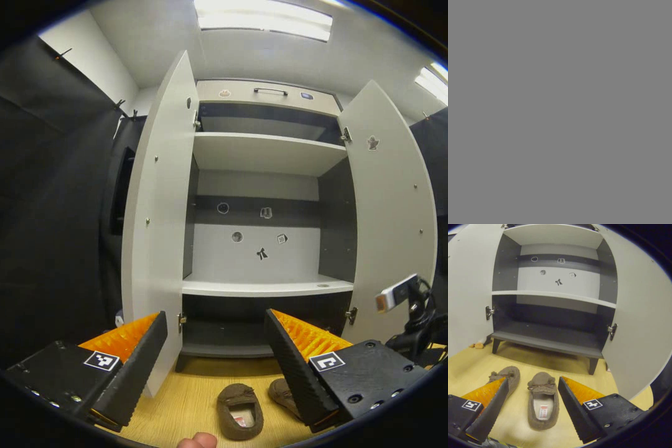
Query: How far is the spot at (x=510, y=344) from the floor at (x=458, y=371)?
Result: The vector from the spot at (x=510, y=344) to the floor at (x=458, y=371) has a length of 33.0 cm.
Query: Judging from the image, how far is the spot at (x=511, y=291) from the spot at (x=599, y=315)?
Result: In the real scene, the spot at (x=511, y=291) and the spot at (x=599, y=315) are separated by 42.1 cm, point to point.
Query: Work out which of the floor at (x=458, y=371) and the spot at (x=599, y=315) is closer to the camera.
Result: Between the floor at (x=458, y=371) and the spot at (x=599, y=315), the one that comes first in depth is the floor at (x=458, y=371).
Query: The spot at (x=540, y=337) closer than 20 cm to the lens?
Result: no
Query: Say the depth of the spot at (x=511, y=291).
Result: The distance between the lens and the spot at (x=511, y=291) is 31.2 cm.
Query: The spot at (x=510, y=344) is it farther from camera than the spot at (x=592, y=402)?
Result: yes
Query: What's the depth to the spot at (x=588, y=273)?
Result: In camera coordinates, the spot at (x=588, y=273) has a depth of 48.5 cm.
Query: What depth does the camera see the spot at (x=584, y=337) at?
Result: The distance from the camera to the spot at (x=584, y=337) is 49.4 cm.
